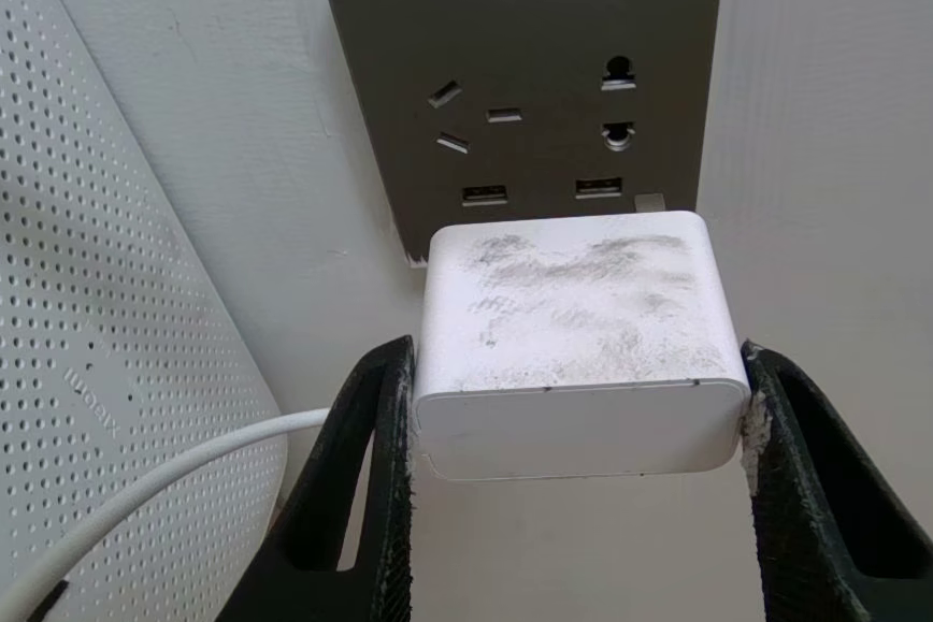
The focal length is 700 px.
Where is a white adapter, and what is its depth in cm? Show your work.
Pixel: (580, 375)
Endpoints: (420, 354), (735, 338)
Size in pixels = √((735 − 420)² + (354 − 338)²) = 315 px
Real size ≈ 5.4 cm
Distance = focal length × real size ÷ size in pixels = 700 × 5.4 ÷ 315 = 12.0 cm
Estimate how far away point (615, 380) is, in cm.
11.6
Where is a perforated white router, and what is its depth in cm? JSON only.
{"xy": [40, 361], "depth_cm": 15.9}
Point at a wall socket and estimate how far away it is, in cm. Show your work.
Pixel: (532, 96)
Endpoints: (369, 131), (702, 131)
Size in pixels = 702 − 369 = 333 px
Real size ≈ 7.8 cm
Distance = focal length × real size ÷ size in pixels = 700 × 7.8 ÷ 333 = 16.4 cm
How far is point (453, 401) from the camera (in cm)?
11.8
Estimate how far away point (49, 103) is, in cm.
16.3
